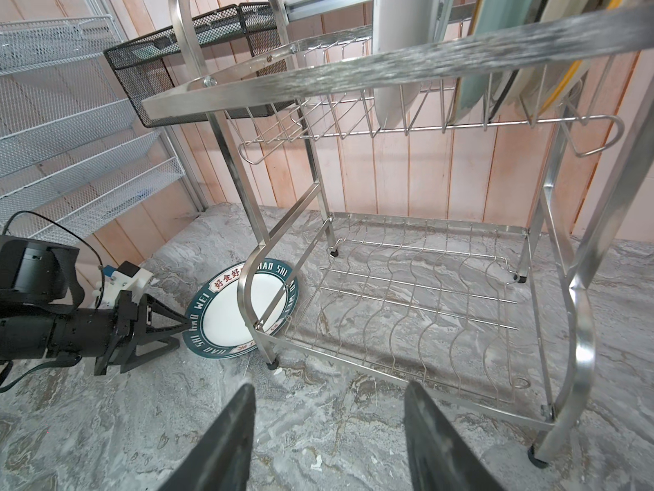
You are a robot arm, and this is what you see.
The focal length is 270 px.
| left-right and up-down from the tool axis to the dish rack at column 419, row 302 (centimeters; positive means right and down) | [13.5, 18.3] |
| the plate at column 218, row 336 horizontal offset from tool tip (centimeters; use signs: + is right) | -19.1 |
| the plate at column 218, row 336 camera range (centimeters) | 45.6 |
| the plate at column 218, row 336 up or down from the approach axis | down |
